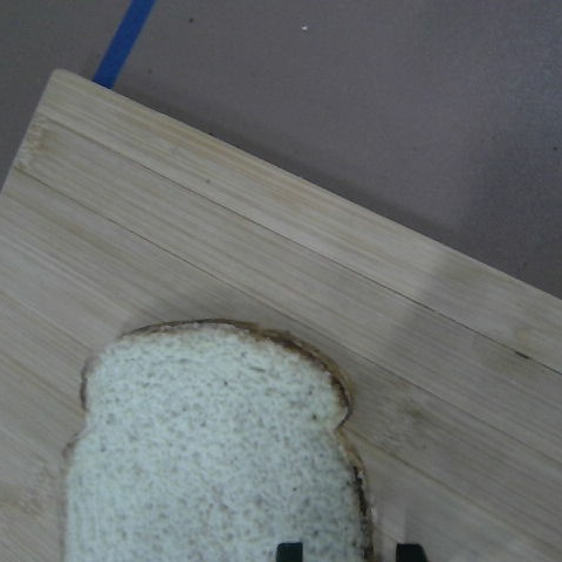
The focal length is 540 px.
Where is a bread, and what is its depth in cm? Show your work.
Position in the image: (207, 458)
Edge pixels: (74, 440), (349, 440)
Apparent size = 349 - 74 = 275 px
Actual size ≈ 9.3 cm
Depth = focal length × actual size / apparent size = 540 × 9.3 / 275 = 18.3 cm
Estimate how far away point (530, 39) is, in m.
0.174
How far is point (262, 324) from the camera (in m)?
0.179
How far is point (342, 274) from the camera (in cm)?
17.3
